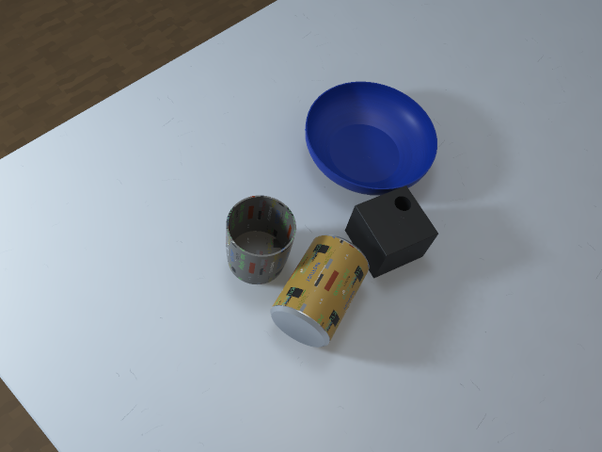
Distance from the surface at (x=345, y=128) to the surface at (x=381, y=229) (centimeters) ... 20
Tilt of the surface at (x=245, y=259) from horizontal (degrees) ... 90
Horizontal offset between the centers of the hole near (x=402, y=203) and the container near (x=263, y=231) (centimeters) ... 18
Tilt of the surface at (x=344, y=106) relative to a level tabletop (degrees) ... 38
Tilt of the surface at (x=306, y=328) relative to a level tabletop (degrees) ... 89
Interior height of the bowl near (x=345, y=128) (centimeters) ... 4
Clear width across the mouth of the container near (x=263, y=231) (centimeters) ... 7
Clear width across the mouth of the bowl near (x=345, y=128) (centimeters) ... 17
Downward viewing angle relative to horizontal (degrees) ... 60
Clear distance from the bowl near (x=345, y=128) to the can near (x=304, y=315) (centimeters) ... 9
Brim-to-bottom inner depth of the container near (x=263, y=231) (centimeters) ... 7
